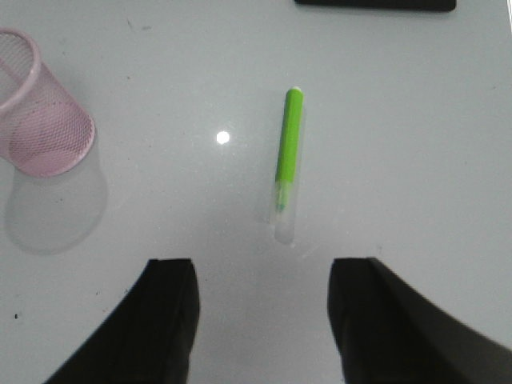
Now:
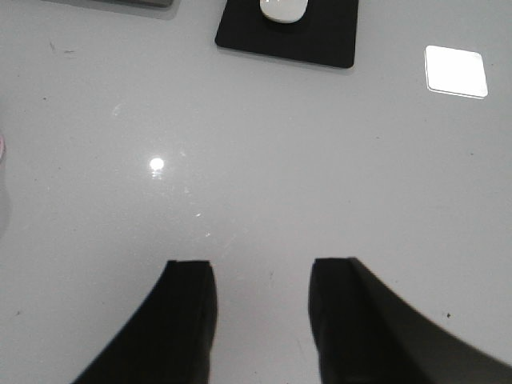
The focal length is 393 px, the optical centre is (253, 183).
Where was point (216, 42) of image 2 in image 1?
[295, 1]
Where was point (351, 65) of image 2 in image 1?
[453, 7]
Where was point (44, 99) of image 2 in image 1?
[127, 78]
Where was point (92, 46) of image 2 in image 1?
[168, 20]
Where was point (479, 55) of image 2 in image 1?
out of view
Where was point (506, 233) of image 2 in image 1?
out of view
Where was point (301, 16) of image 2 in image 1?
out of view
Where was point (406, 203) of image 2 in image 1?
out of view
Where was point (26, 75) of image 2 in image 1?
[108, 56]
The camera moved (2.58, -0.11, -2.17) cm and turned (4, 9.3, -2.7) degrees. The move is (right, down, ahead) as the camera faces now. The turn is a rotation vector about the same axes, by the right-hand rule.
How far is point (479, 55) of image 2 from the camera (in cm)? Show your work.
In image 1: out of view, so can't triangulate
Depth by eye: about 48.3 cm
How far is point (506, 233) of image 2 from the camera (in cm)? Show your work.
In image 1: out of view, so can't triangulate
Depth by eye: about 36.8 cm
